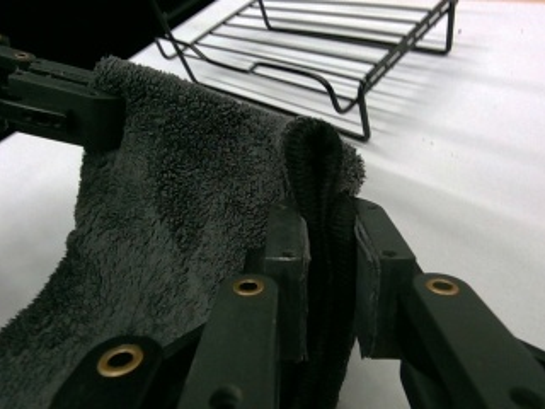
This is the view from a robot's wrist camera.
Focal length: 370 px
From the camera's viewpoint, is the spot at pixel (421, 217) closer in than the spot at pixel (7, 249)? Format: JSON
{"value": true}
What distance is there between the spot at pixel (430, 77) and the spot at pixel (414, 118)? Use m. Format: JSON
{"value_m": 0.046}
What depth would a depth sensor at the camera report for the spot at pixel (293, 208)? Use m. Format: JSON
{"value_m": 0.097}
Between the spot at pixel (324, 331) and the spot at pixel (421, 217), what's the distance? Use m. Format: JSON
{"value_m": 0.120}
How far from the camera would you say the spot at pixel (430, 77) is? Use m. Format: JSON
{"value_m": 0.259}
